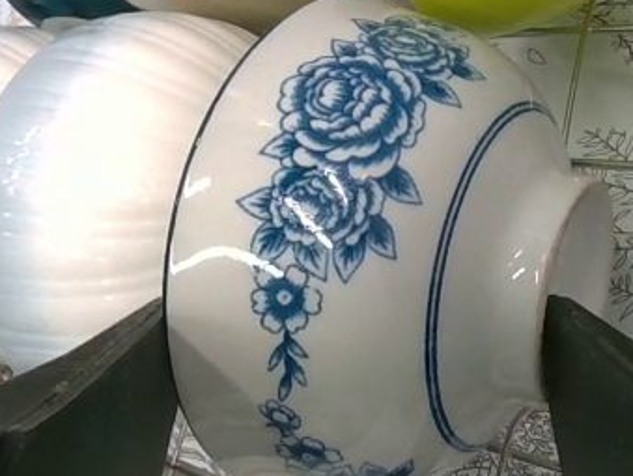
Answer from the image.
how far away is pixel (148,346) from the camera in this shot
0.125 m.

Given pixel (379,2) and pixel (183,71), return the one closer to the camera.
Pixel (379,2).

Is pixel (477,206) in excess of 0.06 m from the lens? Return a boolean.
True

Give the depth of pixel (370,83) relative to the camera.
0.126 m.

